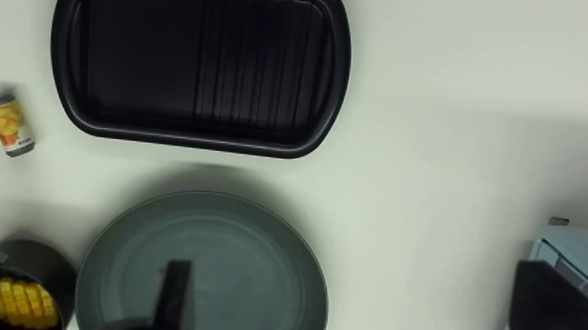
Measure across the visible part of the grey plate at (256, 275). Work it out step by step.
True span ≈ 23.7 cm
Edges: (89, 253), (326, 311)
Span in the image = √((326 − 89)² + (311 − 253)²) = 244 px
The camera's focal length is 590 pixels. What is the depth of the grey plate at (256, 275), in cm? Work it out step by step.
Depth = focal length × true span ÷ span in the image = 590 × 23.7 ÷ 244 = 57.3 cm
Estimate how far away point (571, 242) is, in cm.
53.0
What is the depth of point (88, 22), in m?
0.518
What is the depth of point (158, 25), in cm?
51.9
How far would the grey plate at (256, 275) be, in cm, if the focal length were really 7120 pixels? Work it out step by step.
Depth = focal length × true span ÷ span in the image = 7120 × 23.7 ÷ 244 = 691.6 cm
